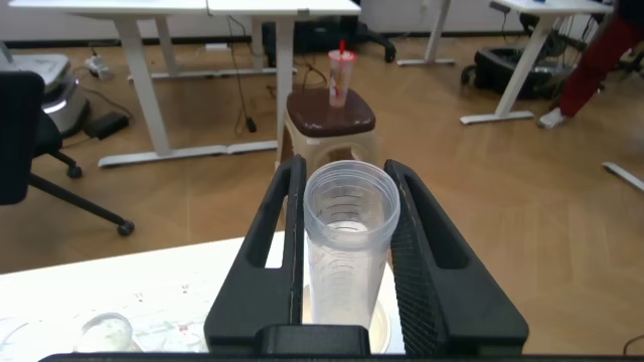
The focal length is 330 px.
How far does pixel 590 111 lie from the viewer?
2328mm

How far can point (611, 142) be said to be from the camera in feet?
6.681

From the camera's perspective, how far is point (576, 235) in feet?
4.708

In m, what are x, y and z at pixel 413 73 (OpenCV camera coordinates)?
(0.737, -0.869, 2.563)

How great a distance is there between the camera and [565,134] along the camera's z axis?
206.9cm

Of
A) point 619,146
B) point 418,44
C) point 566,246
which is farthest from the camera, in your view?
point 418,44

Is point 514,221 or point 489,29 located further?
point 489,29

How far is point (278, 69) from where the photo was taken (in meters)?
1.431

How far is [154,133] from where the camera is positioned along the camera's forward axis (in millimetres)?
1487

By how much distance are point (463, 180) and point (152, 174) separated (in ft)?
5.004

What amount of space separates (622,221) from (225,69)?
8.276 ft

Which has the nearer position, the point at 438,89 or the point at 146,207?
the point at 146,207

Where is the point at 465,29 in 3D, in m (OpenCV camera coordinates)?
(1.513, -1.604, 3.358)

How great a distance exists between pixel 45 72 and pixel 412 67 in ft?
7.859

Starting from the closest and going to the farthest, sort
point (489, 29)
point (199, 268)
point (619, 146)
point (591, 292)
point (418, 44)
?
point (199, 268)
point (591, 292)
point (619, 146)
point (418, 44)
point (489, 29)

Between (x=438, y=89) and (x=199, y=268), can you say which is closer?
(x=199, y=268)

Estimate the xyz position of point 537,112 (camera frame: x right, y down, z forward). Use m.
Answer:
(1.518, -0.502, 2.249)

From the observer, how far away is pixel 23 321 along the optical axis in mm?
256

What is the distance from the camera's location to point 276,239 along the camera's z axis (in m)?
0.407

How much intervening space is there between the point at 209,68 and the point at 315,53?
35.65 inches

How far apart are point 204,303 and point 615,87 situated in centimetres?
358.7

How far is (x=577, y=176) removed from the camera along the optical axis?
68.87 inches

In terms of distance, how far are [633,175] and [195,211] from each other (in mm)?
2270
